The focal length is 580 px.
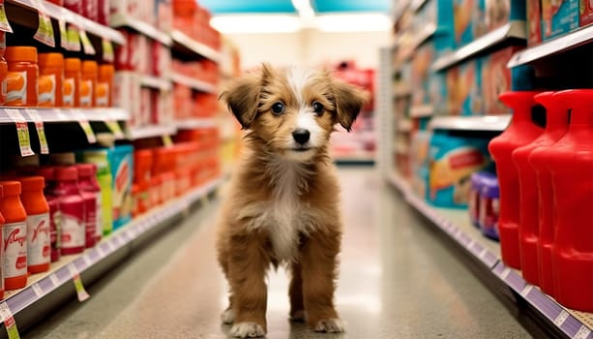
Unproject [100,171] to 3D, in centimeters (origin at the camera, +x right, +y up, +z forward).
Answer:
(-101, -1, 299)

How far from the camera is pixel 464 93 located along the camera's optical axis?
3871 millimetres

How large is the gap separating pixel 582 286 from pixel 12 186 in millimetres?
1889

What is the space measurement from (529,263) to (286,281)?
1.29 m

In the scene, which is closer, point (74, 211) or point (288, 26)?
point (74, 211)

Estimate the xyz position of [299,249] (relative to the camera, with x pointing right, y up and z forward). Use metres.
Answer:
(0.01, -0.30, 2.16)

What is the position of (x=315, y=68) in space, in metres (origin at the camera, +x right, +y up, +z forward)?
(0.07, 0.38, 2.18)

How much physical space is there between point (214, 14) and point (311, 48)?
7.30ft

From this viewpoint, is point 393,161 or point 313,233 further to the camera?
point 393,161

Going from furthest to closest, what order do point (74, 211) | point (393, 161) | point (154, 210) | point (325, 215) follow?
point (393, 161)
point (154, 210)
point (74, 211)
point (325, 215)

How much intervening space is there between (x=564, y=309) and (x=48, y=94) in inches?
83.4

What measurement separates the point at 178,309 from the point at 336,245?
2.77 feet

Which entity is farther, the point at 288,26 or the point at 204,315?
the point at 288,26

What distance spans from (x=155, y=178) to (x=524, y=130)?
266 cm

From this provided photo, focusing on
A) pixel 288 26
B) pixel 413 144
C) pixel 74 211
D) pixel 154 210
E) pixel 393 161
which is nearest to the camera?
pixel 74 211

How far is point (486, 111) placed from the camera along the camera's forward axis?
3.46 meters

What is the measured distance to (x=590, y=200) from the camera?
1.72m

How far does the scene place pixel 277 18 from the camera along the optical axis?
40.3 ft

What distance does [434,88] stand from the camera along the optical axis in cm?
469

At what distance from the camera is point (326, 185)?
7.14 ft

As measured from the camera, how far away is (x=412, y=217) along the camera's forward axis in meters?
4.97

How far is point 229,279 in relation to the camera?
7.20 feet

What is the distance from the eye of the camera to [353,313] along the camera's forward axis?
97.0 inches
